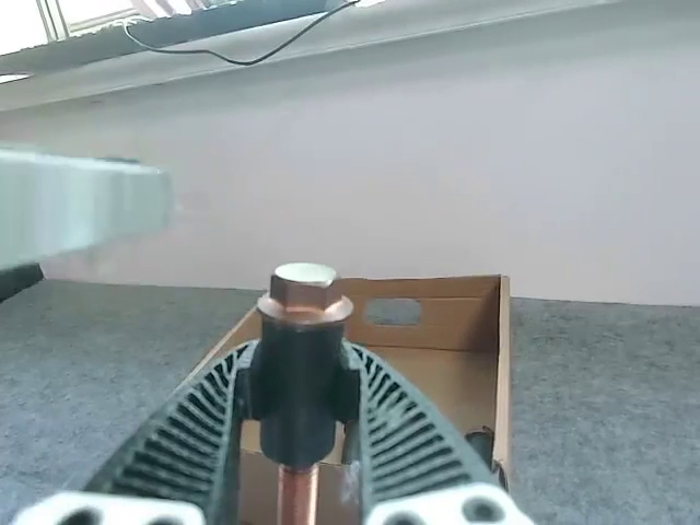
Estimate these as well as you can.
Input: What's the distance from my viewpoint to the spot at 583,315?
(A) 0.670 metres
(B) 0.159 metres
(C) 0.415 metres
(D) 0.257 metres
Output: (C)
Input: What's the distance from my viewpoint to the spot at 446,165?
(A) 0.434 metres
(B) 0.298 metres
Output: (A)
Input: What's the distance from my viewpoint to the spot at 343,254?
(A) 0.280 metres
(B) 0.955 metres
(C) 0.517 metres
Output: (C)
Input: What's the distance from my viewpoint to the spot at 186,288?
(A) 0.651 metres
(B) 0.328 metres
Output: (A)
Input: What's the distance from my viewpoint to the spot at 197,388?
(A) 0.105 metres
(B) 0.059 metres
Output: (A)
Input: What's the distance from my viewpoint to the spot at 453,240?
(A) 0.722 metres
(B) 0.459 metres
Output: (B)
